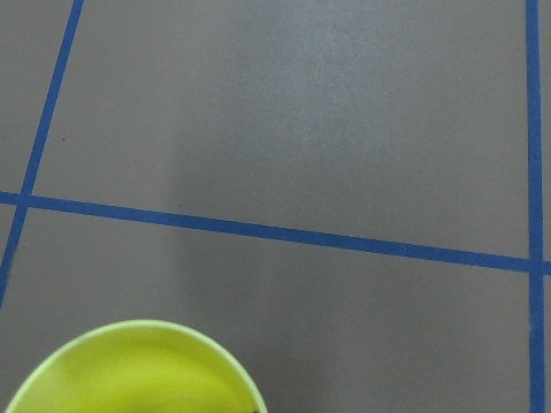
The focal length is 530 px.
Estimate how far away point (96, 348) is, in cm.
19.6
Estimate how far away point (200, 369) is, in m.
0.210
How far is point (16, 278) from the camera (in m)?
0.428
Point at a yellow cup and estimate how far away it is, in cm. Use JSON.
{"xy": [130, 377], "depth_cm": 21.3}
